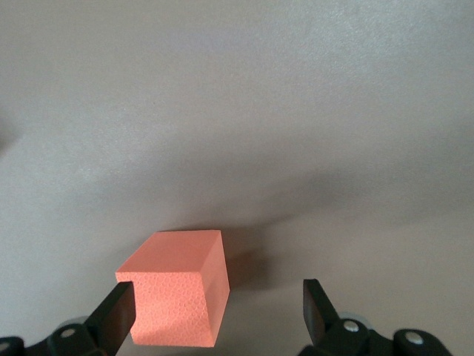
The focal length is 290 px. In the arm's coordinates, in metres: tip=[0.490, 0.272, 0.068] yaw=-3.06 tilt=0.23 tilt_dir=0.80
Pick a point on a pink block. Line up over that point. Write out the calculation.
Pink block: pixel (176, 271)
Spot straight below the gripper: (240, 228)
Offset right in the image ≈ -0.031 m
Offset up in the image ≈ -0.004 m
Image right, in the arm's axes = (cos(yaw), sin(yaw)) = (cos(-3.06), sin(-3.06)) = (-0.997, -0.082)
Image up, in the arm's axes = (-sin(yaw), cos(yaw)) = (0.082, -0.997)
Move = offset right × image right + offset up × image up = -0.031 × (-0.997, -0.082) + (-0.004) × (0.082, -0.997) = (0.031, 0.007) m
Goal = tip + move = (0.490, 0.272) + (0.031, 0.007) = (0.521, 0.279) m
Length of the move = √(0.031² + 0.007²) = 0.032 m
Lined up to begin with (within 0.02 m)? 0.032 ≥ 0.02, so no
